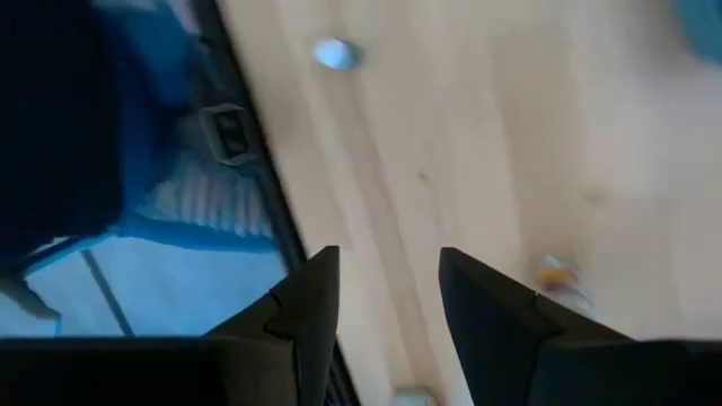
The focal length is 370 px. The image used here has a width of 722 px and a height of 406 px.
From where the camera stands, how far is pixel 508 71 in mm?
248

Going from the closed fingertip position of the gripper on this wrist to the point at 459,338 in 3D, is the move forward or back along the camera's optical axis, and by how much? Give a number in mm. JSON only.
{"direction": "back", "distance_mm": 19}

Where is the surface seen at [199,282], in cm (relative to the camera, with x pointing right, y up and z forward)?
(-65.1, -33.0, 148.8)

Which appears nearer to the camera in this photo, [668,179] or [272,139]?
[668,179]

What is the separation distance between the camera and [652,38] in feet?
0.719

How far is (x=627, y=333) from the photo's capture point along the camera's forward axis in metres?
0.284

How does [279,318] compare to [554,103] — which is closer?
[279,318]

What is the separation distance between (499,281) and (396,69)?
22.1 cm

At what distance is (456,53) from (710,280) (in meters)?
0.237

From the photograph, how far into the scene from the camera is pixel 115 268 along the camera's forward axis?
1.543 m

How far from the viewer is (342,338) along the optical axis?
0.375 m

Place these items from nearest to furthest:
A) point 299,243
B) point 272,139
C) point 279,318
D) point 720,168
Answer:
point 279,318 < point 720,168 < point 272,139 < point 299,243

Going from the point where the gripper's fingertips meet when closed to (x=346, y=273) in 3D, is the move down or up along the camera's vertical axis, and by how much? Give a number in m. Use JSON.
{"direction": "down", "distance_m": 0.049}

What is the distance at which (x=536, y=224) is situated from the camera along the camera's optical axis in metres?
0.277

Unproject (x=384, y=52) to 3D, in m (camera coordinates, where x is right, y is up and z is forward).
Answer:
(0.018, 0.109, 0.268)

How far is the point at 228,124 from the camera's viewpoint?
28.7cm

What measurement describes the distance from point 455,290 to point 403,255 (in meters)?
0.229

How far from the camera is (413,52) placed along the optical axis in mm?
262

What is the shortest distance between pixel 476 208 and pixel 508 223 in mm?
27

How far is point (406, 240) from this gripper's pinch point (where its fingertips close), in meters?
0.208

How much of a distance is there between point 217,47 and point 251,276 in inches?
47.42

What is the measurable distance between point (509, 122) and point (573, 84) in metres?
0.045

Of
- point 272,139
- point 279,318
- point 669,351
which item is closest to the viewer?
point 669,351

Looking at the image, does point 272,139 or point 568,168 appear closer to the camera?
point 568,168

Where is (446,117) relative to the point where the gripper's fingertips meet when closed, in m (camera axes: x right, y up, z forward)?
(0.054, 0.080, 0.161)

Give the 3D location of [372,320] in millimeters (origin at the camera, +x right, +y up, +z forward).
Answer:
(13, -116, 355)

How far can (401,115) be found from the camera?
11.01 inches
